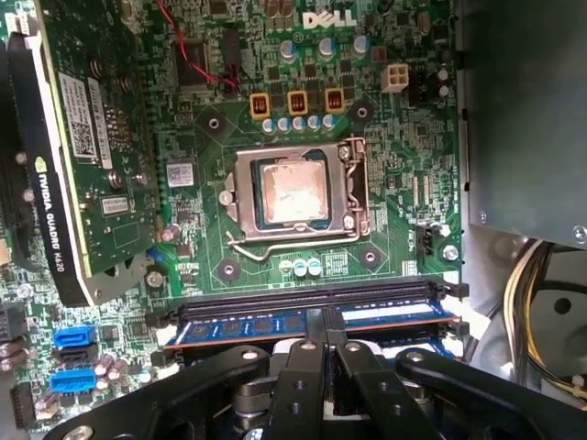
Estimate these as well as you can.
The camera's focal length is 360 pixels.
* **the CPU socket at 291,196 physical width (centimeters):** 5.1
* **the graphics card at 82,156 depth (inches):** 4.6
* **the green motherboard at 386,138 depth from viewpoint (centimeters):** 18.5
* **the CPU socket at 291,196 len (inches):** 2.9
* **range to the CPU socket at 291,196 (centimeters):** 18.2
